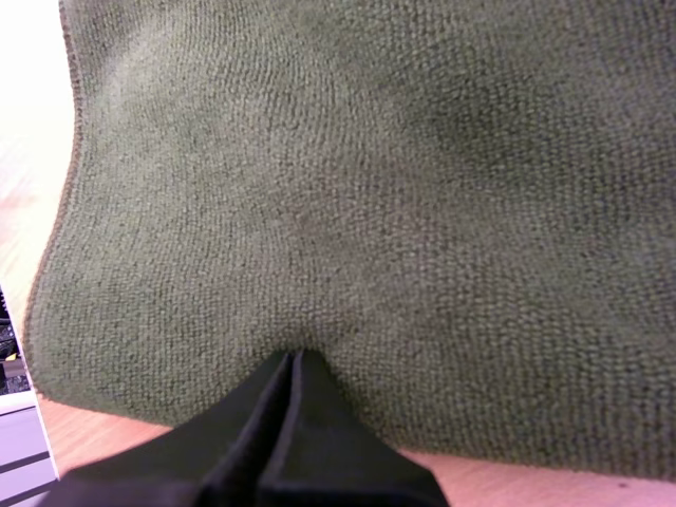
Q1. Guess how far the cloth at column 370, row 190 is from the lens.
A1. ~10.9 centimetres.

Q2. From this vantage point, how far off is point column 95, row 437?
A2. ~16.4 centimetres.

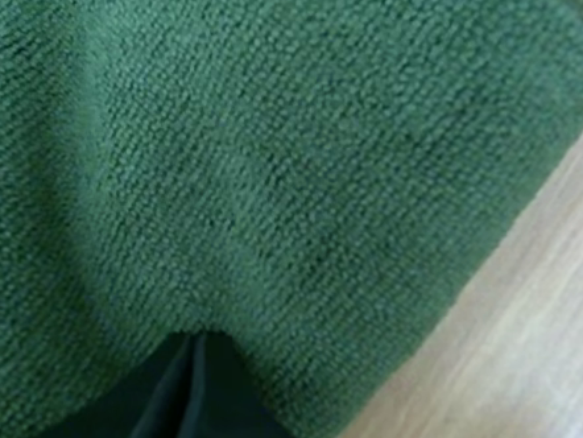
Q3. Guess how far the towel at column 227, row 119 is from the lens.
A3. ~10.4 centimetres.

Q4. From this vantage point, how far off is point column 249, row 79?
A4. ~10.1 centimetres.

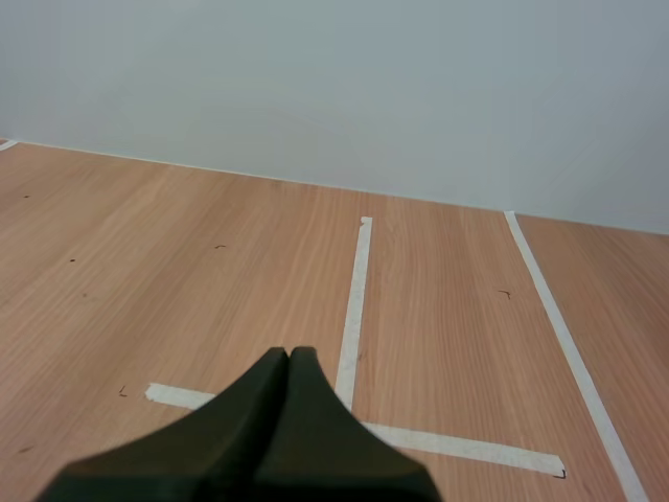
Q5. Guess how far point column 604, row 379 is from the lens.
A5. ~28.6 centimetres.

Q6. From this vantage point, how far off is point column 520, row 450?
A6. ~23.6 centimetres.

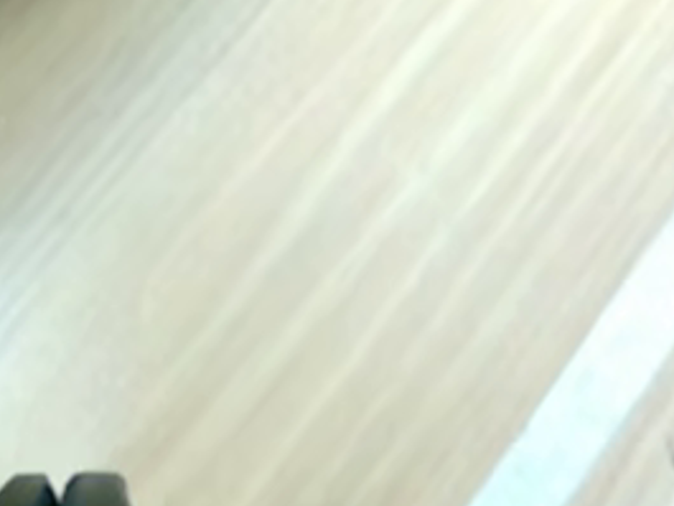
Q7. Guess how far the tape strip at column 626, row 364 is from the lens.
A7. ~17.3 centimetres.

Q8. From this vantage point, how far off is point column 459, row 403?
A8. ~17.0 centimetres.

